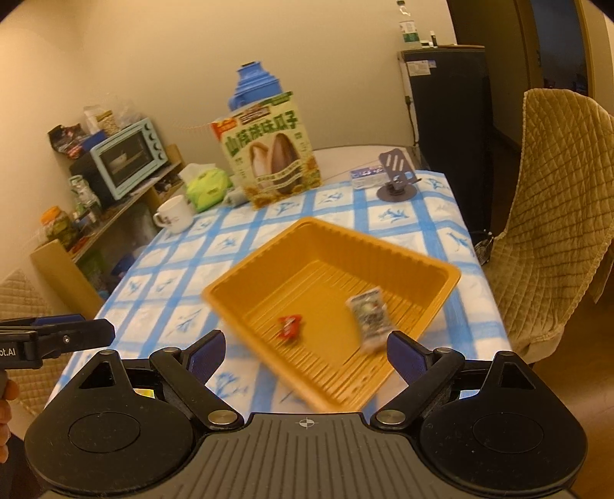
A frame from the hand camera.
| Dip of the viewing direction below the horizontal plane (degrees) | 35 |
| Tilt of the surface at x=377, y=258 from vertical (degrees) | 14 |
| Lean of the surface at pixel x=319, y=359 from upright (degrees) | 89 |
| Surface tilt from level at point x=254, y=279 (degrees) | 75 |
